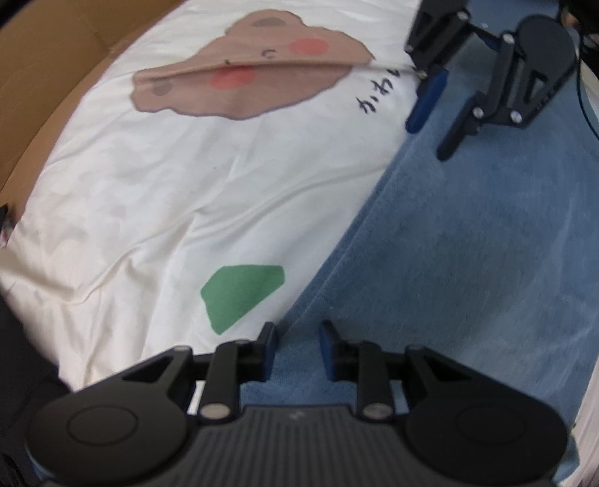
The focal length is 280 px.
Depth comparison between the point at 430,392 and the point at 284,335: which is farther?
The point at 284,335 is further.
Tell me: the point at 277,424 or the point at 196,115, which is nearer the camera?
Should be the point at 277,424.
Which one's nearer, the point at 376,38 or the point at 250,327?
The point at 250,327 is closer.
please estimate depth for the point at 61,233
The depth is 17.8 centimetres.
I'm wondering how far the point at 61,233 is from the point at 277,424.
About 24.4 centimetres.
